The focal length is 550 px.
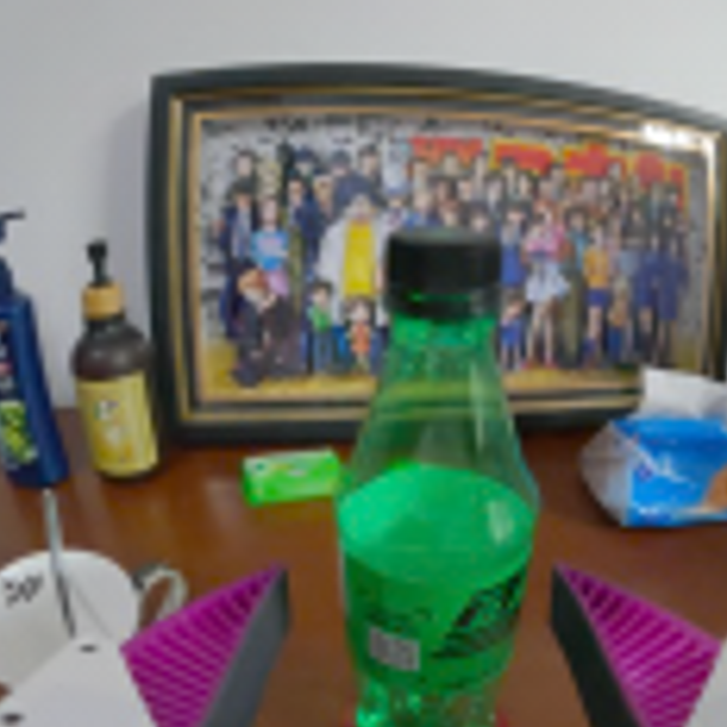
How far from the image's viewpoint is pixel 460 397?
0.463ft

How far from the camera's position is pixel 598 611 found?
0.12 m

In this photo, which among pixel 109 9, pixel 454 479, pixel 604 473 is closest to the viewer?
pixel 454 479

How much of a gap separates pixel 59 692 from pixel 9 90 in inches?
25.01

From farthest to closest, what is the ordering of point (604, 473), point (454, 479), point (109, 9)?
point (109, 9)
point (604, 473)
point (454, 479)

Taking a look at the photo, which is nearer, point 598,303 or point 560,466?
point 560,466

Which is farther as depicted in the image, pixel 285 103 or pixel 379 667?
pixel 285 103

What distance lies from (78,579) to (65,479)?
257 mm

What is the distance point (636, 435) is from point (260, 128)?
1.378 ft

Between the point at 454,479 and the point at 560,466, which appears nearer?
the point at 454,479

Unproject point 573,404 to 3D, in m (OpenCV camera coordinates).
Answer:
(0.213, 0.042, 0.531)

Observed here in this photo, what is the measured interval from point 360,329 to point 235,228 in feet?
0.49

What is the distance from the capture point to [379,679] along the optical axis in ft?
0.56

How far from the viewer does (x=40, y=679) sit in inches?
3.12

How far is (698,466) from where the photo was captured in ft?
1.25

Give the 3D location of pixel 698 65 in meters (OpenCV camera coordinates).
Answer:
(0.393, -0.365, 0.496)

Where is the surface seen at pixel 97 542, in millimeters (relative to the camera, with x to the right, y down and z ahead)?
(-213, 138, 379)

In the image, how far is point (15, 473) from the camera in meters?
0.43

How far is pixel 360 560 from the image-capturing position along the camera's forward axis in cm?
15.2

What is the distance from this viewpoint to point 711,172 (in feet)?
1.61

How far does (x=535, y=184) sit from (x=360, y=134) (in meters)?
0.18

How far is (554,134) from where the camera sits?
48.6 cm

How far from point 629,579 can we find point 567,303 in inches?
11.19
